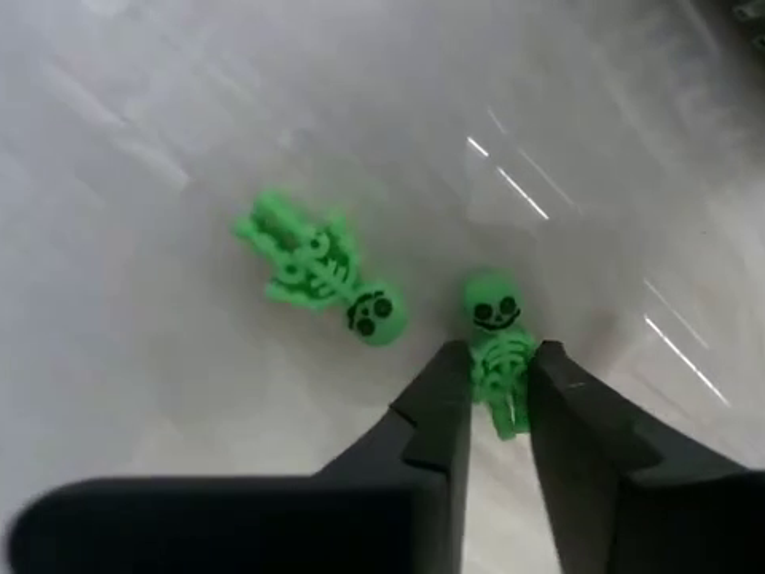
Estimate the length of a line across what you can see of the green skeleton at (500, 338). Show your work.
Actual span ≈ 3.4 cm
Edge pixels: (495, 273), (510, 439)
Span in the image = √((510 − 495)² + (439 − 273)²) = 167 px
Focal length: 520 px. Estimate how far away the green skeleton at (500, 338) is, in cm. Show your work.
Distance from the camera = focal length × actual span / span in the image = 520 × 3.4 / 167 = 10.6 cm
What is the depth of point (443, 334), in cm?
10.9
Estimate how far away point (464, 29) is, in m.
0.097
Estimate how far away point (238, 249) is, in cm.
10.0
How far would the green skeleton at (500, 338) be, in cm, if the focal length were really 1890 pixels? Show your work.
Distance from the camera = focal length × actual span / span in the image = 1890 × 3.4 / 167 = 38.5 cm
